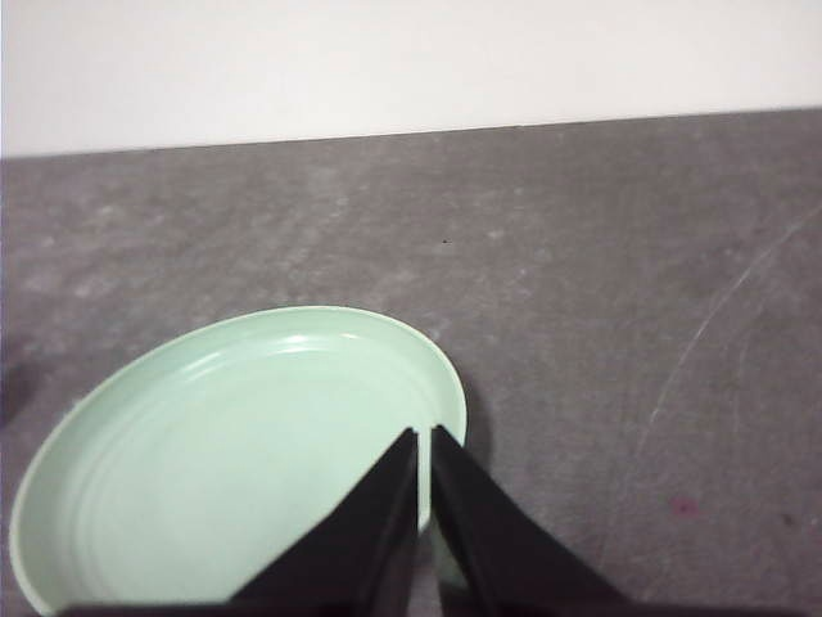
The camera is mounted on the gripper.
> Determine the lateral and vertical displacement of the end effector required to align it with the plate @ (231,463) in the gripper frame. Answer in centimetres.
left: 9.3 cm, down: 10.1 cm
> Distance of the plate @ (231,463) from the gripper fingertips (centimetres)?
19.1 cm
